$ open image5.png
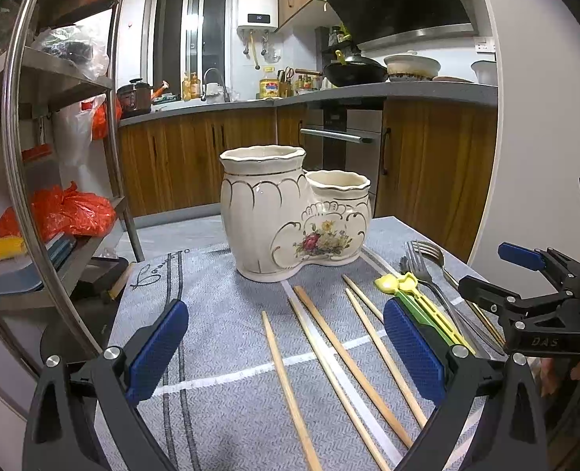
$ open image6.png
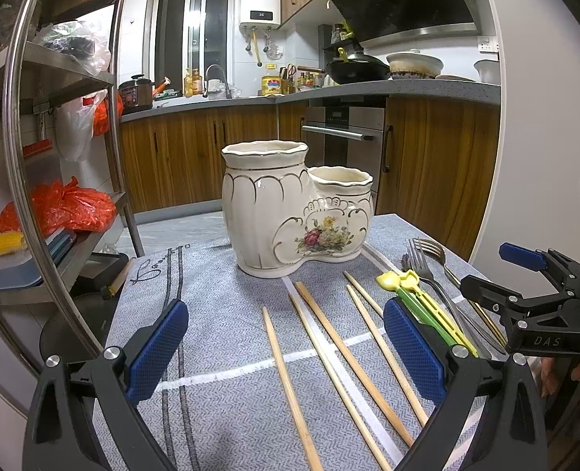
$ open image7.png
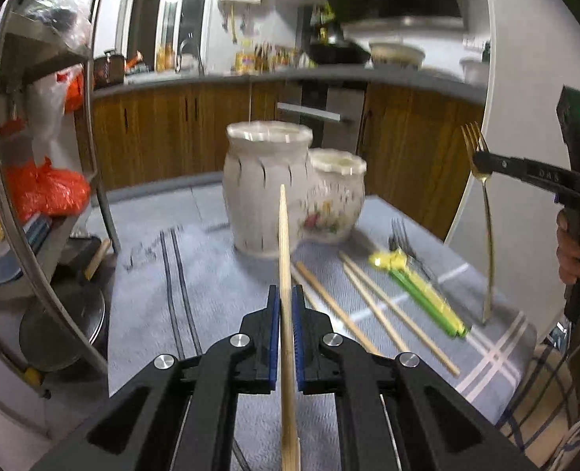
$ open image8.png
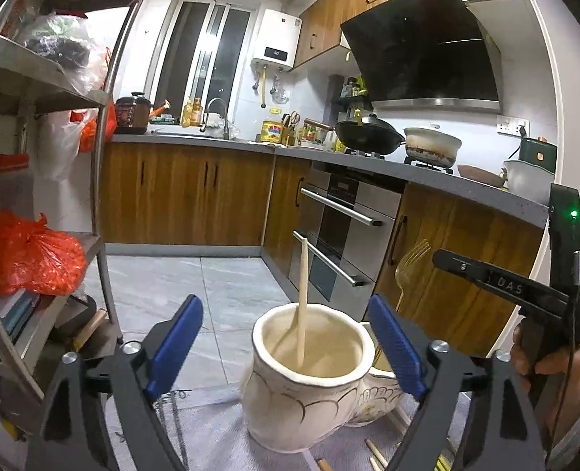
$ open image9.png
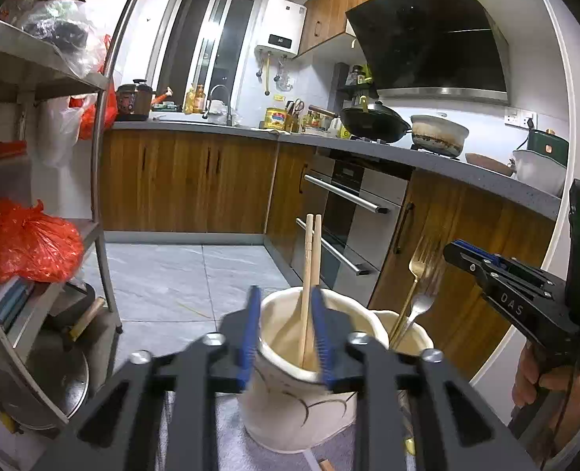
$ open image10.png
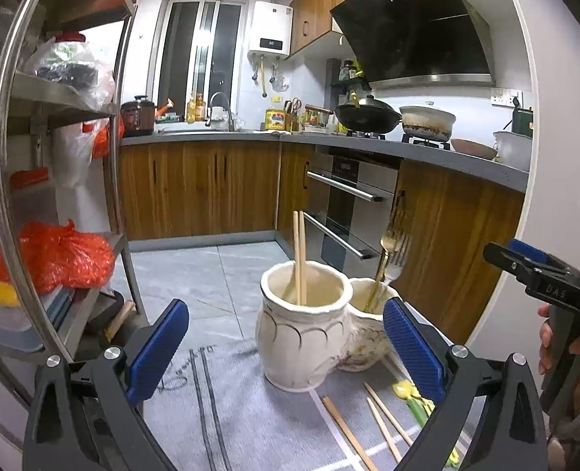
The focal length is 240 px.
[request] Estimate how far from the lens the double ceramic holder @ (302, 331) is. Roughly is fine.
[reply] Its depth is about 19 centimetres.
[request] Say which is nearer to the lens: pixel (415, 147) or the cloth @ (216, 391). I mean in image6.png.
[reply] The cloth @ (216, 391) is nearer.
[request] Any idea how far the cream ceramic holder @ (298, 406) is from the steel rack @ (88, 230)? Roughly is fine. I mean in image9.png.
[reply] It's about 70 centimetres.
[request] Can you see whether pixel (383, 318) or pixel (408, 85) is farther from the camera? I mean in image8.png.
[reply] My answer is pixel (408, 85).
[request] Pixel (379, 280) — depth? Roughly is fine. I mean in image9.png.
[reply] 72 centimetres from the camera.
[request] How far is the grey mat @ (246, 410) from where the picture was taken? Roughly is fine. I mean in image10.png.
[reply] Its depth is about 21 centimetres.
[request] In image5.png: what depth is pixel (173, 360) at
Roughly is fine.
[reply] 16 centimetres.
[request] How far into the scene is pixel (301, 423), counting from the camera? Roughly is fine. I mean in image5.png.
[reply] Its depth is about 12 centimetres.
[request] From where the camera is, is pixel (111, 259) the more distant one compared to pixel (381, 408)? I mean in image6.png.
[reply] yes
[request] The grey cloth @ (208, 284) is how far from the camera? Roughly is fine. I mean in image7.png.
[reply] About 23 centimetres from the camera.
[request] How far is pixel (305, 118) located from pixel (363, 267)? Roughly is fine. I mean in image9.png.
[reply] Best guess: 141 centimetres.
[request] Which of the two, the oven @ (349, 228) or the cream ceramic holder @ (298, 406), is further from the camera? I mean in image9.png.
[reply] The oven, by depth.
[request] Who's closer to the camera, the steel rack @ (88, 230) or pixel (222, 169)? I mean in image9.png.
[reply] The steel rack @ (88, 230) is closer to the camera.
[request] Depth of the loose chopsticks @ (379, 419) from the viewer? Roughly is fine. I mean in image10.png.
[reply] The depth is 20 centimetres.
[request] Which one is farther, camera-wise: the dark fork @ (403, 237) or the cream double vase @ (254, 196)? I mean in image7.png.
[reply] It would be the dark fork.
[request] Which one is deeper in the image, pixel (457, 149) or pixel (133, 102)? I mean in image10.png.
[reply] Probably pixel (133, 102).
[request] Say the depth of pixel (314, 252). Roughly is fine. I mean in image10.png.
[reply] Around 127 centimetres.
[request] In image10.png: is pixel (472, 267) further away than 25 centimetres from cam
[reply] yes
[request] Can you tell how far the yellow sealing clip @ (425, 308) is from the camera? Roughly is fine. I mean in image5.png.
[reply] I'd say 21 centimetres.
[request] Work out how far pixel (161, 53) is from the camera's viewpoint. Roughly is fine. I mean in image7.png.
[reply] 138 centimetres.
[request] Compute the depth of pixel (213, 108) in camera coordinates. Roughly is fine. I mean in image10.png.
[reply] Around 175 centimetres.
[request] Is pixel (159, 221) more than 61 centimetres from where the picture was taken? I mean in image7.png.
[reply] yes
